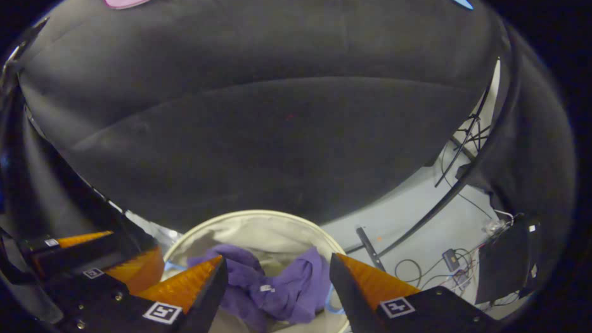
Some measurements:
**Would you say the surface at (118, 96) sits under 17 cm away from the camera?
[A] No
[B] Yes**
[A]

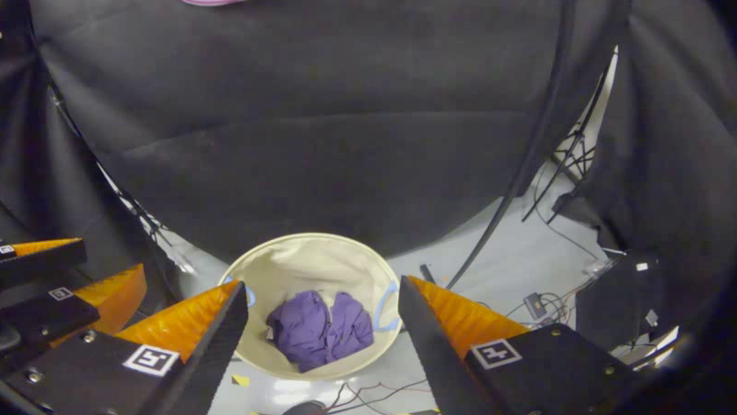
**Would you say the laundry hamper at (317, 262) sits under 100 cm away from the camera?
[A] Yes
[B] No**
[A]

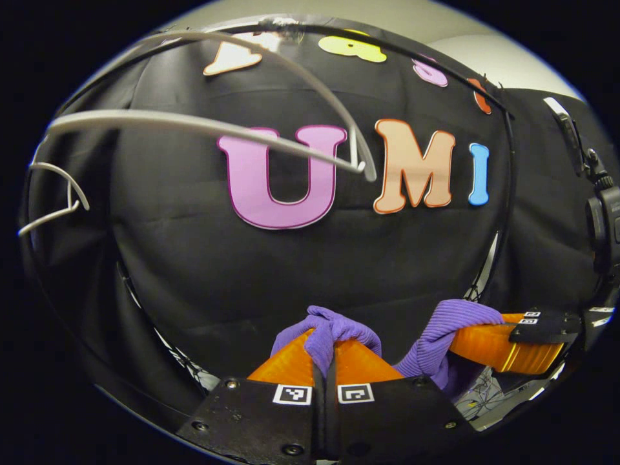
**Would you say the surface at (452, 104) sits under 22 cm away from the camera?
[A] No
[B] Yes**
[A]

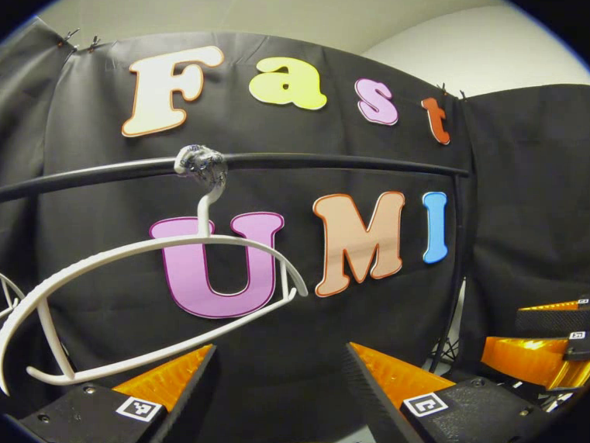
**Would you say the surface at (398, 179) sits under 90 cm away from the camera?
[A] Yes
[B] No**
[A]

